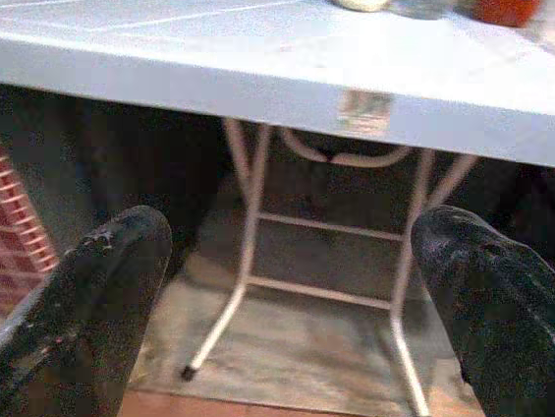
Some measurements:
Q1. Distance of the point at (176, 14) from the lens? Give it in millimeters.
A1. 366 millimeters

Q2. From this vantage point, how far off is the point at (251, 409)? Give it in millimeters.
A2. 793 millimeters

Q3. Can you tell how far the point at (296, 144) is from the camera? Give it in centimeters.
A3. 72.3 centimeters

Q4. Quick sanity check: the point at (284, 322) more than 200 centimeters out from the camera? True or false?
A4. false

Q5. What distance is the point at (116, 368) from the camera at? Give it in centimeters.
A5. 7.0 centimeters

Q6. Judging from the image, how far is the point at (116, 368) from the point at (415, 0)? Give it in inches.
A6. 16.7 inches

